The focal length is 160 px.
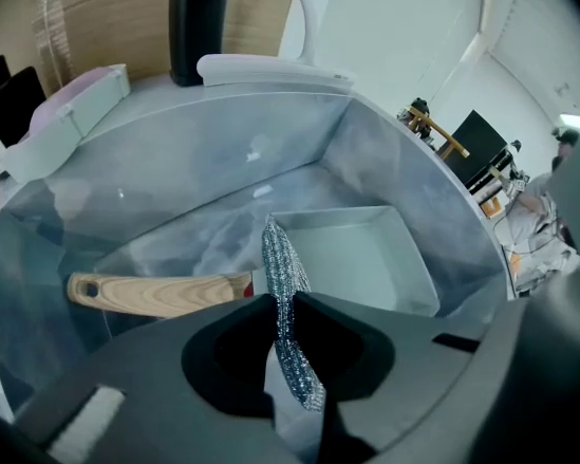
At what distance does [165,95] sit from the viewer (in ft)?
0.253

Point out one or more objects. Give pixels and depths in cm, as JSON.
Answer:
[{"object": "pan", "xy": [362, 259], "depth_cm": 21.4}, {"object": "scrubber", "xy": [283, 286], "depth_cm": 10.1}]

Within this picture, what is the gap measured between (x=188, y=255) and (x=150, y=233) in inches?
2.34

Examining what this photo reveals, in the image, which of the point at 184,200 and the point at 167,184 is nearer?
the point at 167,184

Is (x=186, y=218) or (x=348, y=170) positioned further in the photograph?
(x=348, y=170)

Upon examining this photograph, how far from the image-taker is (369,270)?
210 mm

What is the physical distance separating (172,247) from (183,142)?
119 mm

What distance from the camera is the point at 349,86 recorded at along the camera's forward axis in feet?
0.625

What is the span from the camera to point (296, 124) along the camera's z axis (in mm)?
168

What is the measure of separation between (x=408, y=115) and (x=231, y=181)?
239.4 centimetres

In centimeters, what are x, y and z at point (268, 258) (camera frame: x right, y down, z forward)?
(-1.4, 1.8, 10.7)

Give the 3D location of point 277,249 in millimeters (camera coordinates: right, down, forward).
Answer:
(-9, 13, 111)

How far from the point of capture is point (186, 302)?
0.103 meters

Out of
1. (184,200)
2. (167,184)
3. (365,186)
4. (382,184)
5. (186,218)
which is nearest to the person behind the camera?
(167,184)

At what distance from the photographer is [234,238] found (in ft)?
0.605

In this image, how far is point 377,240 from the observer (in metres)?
0.232

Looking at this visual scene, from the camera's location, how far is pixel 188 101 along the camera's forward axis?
3.17 inches

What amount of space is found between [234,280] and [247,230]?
8.3 cm
